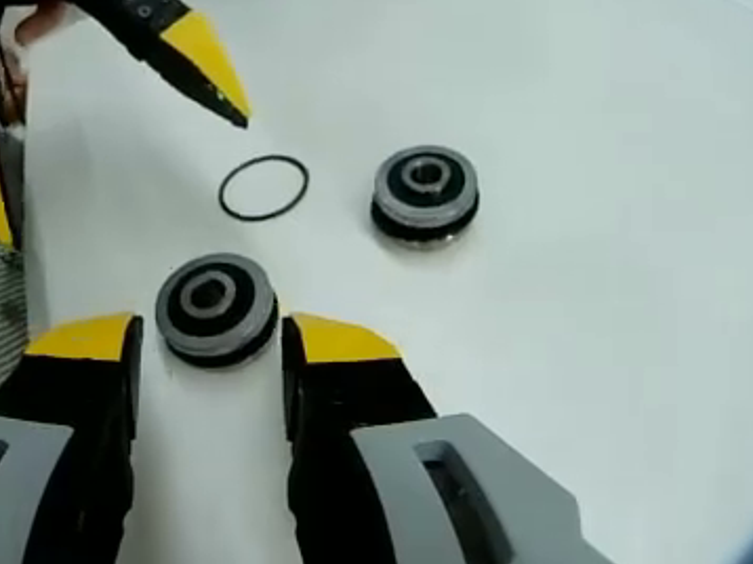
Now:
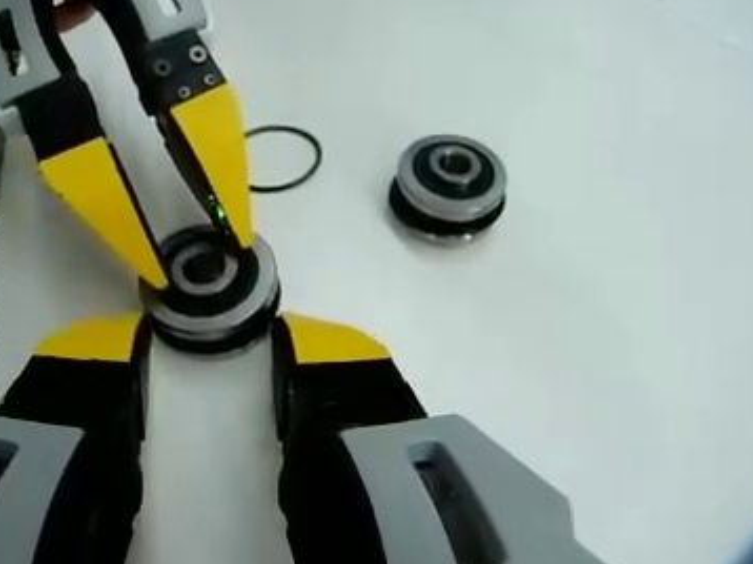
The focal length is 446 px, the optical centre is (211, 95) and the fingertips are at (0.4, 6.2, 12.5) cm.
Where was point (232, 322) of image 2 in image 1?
[235, 339]
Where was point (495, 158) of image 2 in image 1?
[465, 162]
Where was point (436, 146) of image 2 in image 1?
[408, 159]
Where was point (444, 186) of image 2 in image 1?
[418, 196]
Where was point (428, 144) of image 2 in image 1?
[400, 158]
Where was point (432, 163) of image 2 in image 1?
[404, 177]
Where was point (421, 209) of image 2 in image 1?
[399, 221]
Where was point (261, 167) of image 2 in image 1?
[252, 197]
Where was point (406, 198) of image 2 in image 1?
[385, 213]
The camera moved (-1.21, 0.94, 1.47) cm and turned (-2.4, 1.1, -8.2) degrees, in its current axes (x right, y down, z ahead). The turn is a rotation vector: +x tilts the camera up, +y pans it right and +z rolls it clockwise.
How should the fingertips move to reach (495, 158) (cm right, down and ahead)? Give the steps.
Match in image 1: (465, 162)
Lens distortion: too large to triangulate
Depth ≈ 13.6 cm
Right of the camera ≈ 10.2 cm
Down from the camera ≈ 2.3 cm
From the fingertips = (right, down, depth) - fingertips = (10.2, 2.3, 13.6) - (0.4, 6.2, 12.5) = (9.8, -3.9, 1.1) cm
Would the fingertips close on that exact spot? no
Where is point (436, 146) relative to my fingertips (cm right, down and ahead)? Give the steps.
Match in image 1: (408, 159)
Lens distortion: too large to triangulate
Depth ≈ 15.0 cm
Right of the camera ≈ 8.4 cm
Down from the camera ≈ 1.9 cm
From the fingertips = (right, down, depth) - fingertips = (8.4, 1.9, 15.0) - (0.4, 6.2, 12.5) = (8.0, -4.3, 2.5) cm
Would the fingertips close on that exact spot? no
